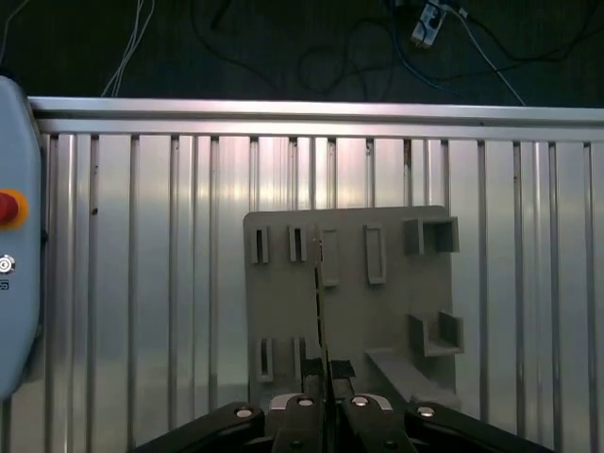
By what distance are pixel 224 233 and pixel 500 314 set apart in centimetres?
29.8

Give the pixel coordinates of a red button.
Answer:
[8, 209]

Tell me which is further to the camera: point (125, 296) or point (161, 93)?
point (161, 93)

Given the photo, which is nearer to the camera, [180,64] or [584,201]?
[584,201]

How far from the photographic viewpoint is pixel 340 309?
371mm

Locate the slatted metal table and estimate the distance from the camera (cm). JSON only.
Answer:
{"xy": [142, 284], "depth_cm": 36.9}

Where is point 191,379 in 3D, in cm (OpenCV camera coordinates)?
(-10.9, 14.7, 37.0)

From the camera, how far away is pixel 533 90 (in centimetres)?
127.2

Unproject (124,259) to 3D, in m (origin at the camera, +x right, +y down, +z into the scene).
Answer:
(-0.175, 0.027, 0.369)

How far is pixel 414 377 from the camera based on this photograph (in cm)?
28.1

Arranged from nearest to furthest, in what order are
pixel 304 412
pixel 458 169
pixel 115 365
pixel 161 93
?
pixel 304 412 < pixel 115 365 < pixel 458 169 < pixel 161 93

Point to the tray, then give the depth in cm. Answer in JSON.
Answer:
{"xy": [396, 312], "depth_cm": 37.4}

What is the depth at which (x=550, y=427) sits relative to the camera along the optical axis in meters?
0.39

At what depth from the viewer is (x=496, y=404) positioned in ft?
1.26

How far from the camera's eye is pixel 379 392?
1.220 feet

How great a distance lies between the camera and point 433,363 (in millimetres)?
375

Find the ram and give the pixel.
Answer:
[320, 293]

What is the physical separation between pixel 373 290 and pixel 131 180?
267 mm

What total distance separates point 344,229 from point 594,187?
0.28m

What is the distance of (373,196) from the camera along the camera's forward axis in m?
0.39
